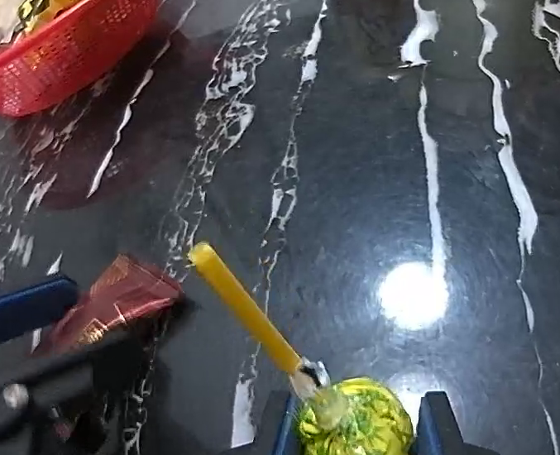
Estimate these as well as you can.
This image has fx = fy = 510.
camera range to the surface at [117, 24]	27.0 centimeters
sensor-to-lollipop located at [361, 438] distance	10.2 centimeters
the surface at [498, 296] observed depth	13.5 centimeters
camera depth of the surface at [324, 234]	16.9 centimeters
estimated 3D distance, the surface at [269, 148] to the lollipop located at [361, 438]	13.0 centimeters
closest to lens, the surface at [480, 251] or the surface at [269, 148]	The surface at [480, 251]
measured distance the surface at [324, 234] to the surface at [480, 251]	5.1 centimeters
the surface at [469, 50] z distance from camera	20.9 centimeters
